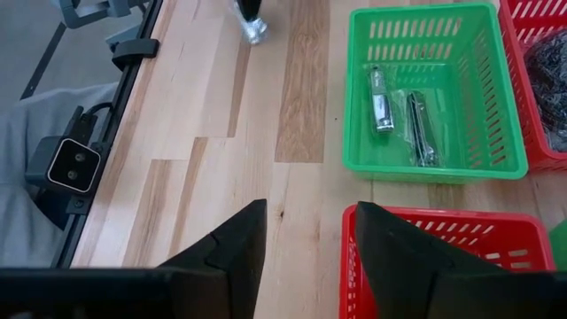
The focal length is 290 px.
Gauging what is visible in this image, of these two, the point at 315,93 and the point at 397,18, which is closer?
the point at 397,18

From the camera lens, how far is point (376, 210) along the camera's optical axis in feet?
0.31

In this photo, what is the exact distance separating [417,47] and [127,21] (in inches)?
78.04

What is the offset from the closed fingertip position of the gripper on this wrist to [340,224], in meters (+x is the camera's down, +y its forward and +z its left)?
(0.035, 0.133, -0.038)

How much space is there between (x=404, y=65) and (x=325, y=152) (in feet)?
0.39

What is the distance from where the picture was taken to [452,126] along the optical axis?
0.26 meters

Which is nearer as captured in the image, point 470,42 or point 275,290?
point 275,290

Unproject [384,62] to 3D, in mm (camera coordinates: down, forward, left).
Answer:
(-99, 289, -102)

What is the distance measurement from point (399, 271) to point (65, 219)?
357mm

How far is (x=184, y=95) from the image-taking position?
1.077 feet

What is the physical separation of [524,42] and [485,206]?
15.8cm

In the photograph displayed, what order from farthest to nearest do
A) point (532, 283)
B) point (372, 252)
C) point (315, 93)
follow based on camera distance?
point (315, 93)
point (372, 252)
point (532, 283)

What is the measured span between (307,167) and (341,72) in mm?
111

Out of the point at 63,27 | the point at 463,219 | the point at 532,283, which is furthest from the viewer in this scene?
the point at 63,27

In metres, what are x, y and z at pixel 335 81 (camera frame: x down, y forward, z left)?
(-0.083, 0.299, -0.055)

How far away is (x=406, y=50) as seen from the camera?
0.28 metres

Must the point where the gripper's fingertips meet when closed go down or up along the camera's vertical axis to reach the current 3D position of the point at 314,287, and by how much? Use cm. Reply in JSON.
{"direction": "down", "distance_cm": 8.1}

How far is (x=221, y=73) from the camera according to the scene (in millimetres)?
331

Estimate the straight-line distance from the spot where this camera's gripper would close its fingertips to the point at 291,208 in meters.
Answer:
0.15

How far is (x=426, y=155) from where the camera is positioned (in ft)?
0.80

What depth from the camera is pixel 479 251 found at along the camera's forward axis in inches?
8.15

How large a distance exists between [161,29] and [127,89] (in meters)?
0.10

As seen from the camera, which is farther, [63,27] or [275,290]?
[63,27]

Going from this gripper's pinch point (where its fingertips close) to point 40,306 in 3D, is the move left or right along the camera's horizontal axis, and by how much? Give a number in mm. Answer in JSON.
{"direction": "left", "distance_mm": 42}

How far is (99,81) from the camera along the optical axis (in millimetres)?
1675

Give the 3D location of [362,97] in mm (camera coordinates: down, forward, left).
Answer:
(-62, 279, -78)

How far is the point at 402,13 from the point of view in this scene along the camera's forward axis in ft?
0.81
